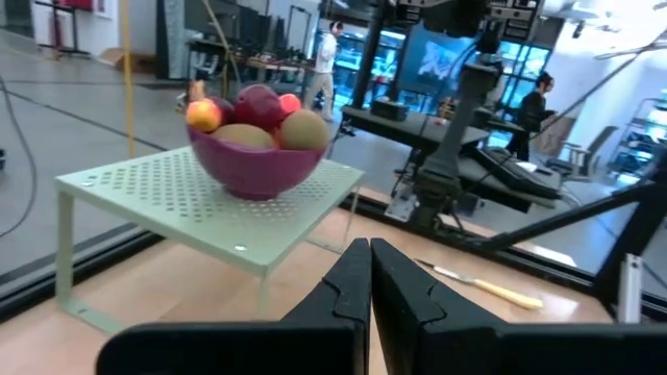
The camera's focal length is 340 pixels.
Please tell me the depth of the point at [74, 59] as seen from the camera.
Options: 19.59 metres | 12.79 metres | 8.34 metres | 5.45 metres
5.45 metres
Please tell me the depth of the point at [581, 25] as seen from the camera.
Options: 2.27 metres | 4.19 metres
4.19 metres
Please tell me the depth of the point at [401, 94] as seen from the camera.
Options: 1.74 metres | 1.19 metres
1.19 metres
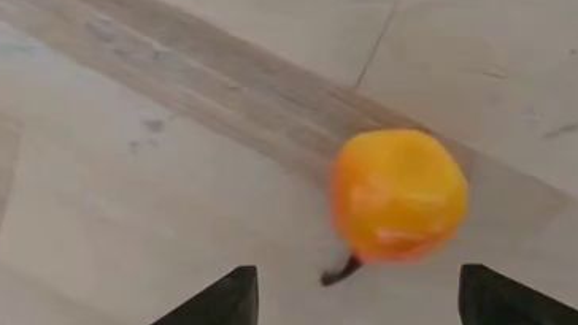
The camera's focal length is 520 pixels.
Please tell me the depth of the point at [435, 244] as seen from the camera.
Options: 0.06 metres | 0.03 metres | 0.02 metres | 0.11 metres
0.11 metres
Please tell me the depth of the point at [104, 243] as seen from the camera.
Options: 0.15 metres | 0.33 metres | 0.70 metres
0.15 metres
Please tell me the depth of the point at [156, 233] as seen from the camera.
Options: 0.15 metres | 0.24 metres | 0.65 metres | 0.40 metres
0.15 metres
